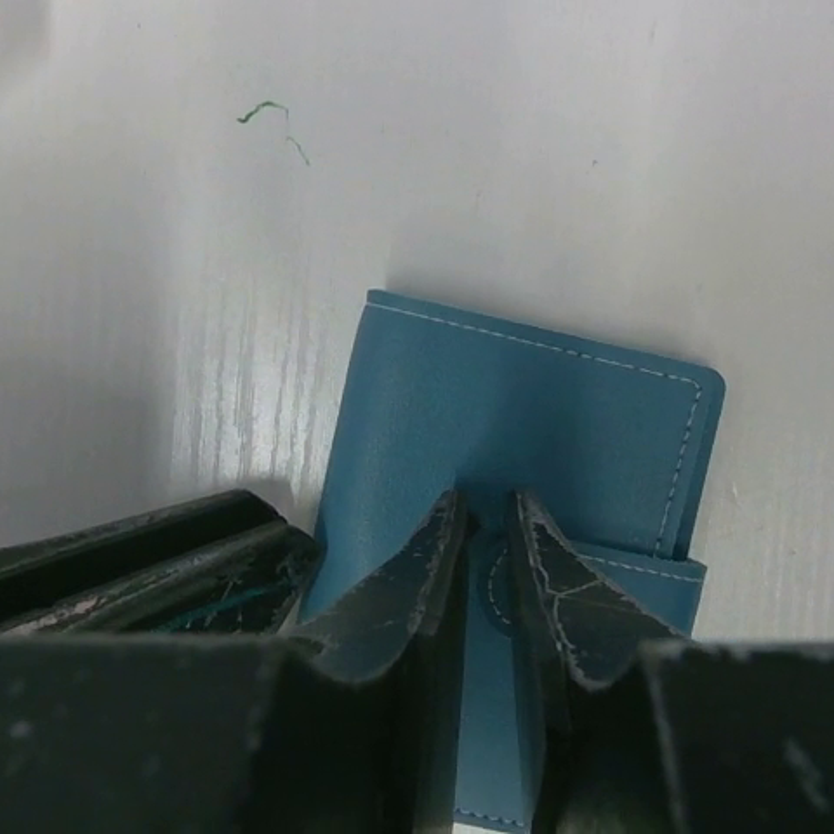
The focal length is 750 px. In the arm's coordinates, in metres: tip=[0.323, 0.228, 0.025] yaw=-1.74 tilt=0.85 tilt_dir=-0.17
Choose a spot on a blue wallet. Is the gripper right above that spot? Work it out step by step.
Blue wallet: pixel (494, 407)
Where the gripper would land: (485, 492)
Gap right in the picture ≈ 0.002 m
Gap up in the picture ≈ 0.020 m
Picture right, in the arm's axes = (cos(yaw), sin(yaw)) = (cos(-1.74), sin(-1.74)) = (-0.168, -0.986)
Picture up, in the arm's axes = (-sin(yaw), cos(yaw)) = (0.986, -0.168)
Move = gap right * picture right + gap up * picture up = 0.002 * (-0.168, -0.986) + 0.020 * (0.986, -0.168) = (0.019, -0.005) m
New position = tip + move = (0.323, 0.228) + (0.019, -0.005) = (0.342, 0.223) m
Length of the move = sqrt(0.019^2 + (-0.005)^2) = 0.01965 m
Lined up (within 0.02 m)? 0.01965 < 0.02, so yes
